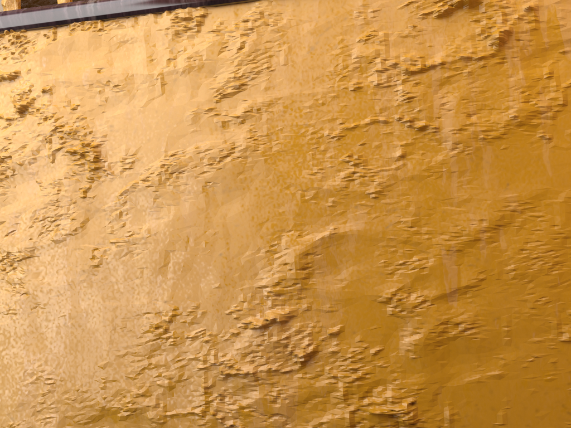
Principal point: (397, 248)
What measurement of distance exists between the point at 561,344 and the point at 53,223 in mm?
1112

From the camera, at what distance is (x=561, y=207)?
0.94 m

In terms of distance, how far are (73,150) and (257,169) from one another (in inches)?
16.2

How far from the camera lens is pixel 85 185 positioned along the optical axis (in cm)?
103

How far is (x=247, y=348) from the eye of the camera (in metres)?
0.99

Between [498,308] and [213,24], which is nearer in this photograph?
[498,308]

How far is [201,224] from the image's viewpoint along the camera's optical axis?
39.7 inches

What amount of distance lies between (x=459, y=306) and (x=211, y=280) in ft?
1.72

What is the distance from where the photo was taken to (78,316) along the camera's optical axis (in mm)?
1027

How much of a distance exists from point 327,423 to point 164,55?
33.9 inches

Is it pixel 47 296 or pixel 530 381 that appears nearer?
pixel 530 381

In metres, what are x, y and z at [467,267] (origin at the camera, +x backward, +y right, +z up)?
(-0.96, 0.14, -0.04)

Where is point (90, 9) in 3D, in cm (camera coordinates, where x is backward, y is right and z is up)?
(-103, -68, 51)

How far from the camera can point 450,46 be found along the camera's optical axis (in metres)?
0.97

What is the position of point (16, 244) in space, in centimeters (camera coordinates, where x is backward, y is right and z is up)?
(-104, -84, 1)

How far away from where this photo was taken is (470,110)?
37.8 inches

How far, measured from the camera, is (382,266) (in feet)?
3.18

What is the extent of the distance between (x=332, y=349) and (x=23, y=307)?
2.27ft

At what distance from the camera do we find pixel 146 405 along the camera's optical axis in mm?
1004

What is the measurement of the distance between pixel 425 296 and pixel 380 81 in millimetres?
454

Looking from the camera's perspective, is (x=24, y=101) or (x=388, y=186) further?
(x=24, y=101)
